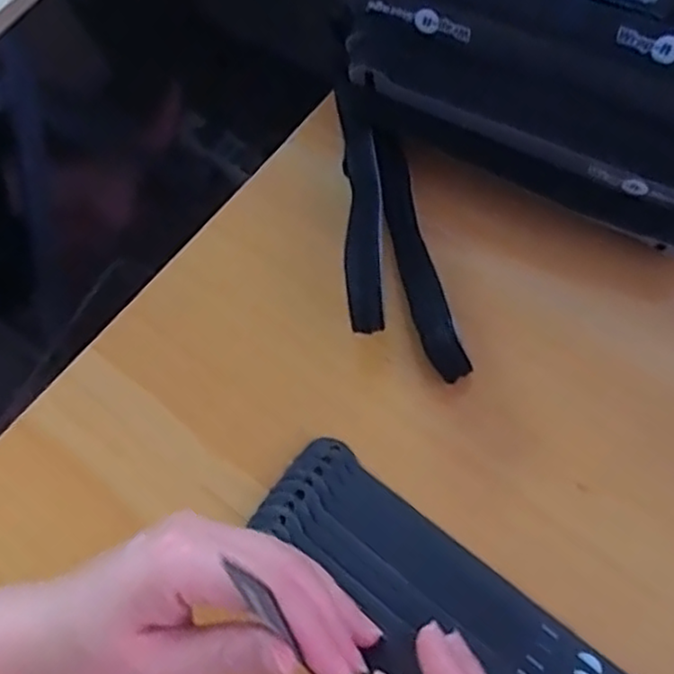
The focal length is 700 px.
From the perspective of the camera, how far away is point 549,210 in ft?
1.368

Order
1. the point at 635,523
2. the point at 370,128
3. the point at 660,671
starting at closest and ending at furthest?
the point at 660,671 < the point at 635,523 < the point at 370,128

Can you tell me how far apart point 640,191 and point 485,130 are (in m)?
0.087

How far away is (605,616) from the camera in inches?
12.53

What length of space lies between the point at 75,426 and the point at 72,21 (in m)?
0.779

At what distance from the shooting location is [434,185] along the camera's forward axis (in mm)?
417

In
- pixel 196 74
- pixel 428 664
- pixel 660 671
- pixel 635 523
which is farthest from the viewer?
pixel 196 74

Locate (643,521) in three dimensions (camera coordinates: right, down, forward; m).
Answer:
(0.148, 0.089, 0.338)

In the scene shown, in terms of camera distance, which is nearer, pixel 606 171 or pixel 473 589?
pixel 473 589

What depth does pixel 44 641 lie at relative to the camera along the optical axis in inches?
9.92

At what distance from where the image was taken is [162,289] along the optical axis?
16.24 inches

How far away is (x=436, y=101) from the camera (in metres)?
0.380

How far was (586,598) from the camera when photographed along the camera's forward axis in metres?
0.322

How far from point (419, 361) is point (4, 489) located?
0.237 m

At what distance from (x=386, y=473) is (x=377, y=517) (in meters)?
0.030

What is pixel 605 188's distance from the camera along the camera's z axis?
0.373 meters

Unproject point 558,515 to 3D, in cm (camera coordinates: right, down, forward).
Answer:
(10.9, 8.7, 34.4)

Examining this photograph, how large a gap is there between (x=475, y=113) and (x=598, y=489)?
205mm

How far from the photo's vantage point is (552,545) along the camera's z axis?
337mm

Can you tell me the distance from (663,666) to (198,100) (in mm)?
1058

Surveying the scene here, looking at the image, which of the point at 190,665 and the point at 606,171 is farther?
the point at 606,171

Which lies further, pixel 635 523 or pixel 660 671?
pixel 635 523

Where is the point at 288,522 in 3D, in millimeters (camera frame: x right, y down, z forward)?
(-23, 88, 335)
